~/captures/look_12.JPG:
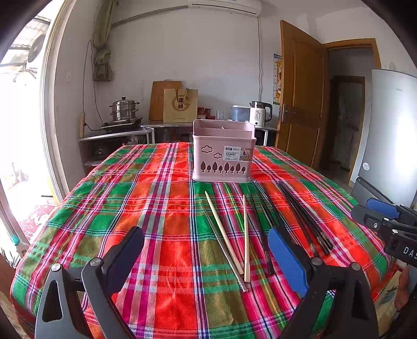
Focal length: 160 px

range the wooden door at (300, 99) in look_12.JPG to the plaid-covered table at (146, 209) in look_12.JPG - 167.2 cm
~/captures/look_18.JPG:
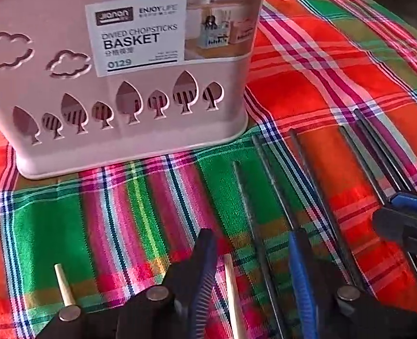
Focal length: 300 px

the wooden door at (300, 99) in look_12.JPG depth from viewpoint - 124.3 cm
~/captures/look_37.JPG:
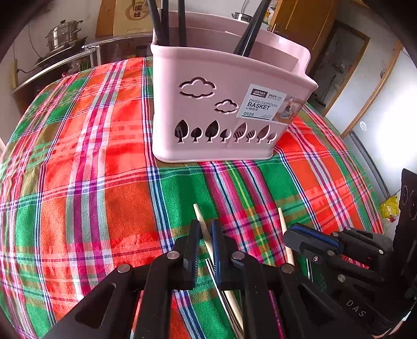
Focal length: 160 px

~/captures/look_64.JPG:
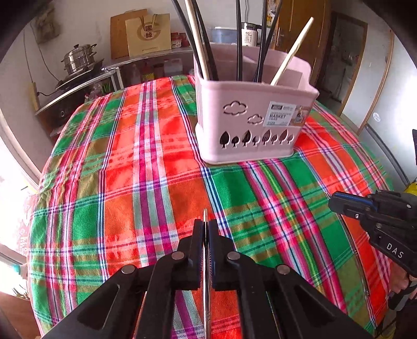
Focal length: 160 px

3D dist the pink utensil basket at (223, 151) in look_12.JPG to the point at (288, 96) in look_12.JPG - 134.3 cm
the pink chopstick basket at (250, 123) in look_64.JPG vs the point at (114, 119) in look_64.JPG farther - the point at (114, 119) in look_64.JPG
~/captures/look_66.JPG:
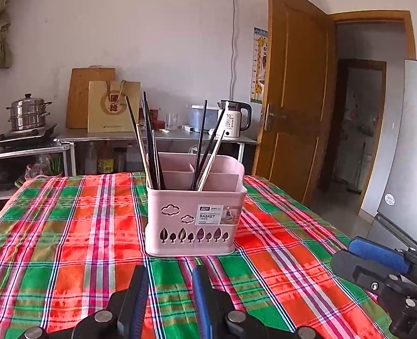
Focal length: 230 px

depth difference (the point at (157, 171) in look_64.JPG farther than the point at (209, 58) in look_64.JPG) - 6.7 cm
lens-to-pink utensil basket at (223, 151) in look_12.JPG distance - 35.7 cm
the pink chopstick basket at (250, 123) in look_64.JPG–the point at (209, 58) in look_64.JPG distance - 8.6 cm
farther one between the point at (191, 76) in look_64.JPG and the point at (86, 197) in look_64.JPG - the point at (191, 76) in look_64.JPG
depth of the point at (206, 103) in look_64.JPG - 14.6 cm
